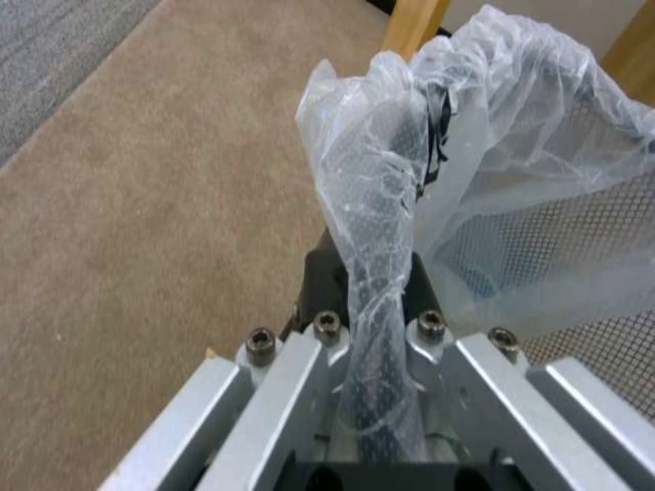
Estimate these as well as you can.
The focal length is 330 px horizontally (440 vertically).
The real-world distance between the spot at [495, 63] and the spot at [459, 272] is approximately 0.10 m.
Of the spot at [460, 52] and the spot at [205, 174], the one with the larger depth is the spot at [205, 174].
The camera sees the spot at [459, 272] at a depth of 0.20 m.
